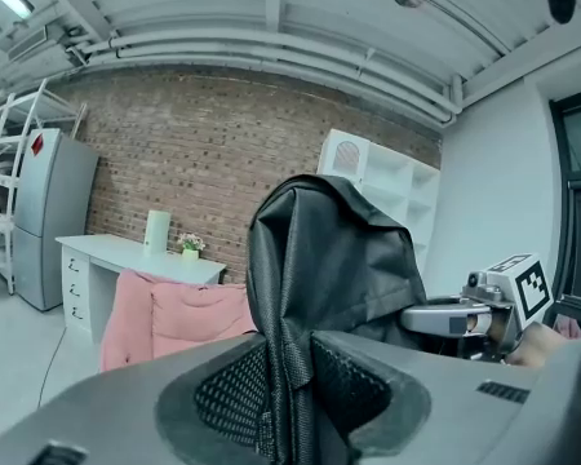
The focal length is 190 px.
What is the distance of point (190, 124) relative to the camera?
4.873 ft

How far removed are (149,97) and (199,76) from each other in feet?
1.756

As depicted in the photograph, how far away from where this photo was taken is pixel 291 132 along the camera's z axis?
156.2 centimetres

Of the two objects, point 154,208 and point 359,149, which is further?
point 154,208

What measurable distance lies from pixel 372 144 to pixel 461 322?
1.434m

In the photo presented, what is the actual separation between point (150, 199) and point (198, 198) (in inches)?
18.02

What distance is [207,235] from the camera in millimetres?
1541

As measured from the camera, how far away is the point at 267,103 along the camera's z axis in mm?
1533

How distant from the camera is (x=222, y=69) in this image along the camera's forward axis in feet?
4.852

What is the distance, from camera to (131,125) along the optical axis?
1.423m

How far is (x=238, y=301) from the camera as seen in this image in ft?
2.554

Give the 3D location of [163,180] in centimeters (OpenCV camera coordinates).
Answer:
(-110.0, -45.5, 148.9)

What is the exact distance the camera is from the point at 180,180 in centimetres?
150.3

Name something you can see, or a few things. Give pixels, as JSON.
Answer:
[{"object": "bag", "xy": [329, 268]}]

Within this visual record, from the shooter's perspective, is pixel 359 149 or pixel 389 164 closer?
pixel 359 149

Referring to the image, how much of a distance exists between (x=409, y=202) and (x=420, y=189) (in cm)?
21.7

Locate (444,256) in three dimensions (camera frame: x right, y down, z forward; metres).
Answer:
(1.348, 0.207, 1.426)

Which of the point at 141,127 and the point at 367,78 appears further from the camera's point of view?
the point at 141,127
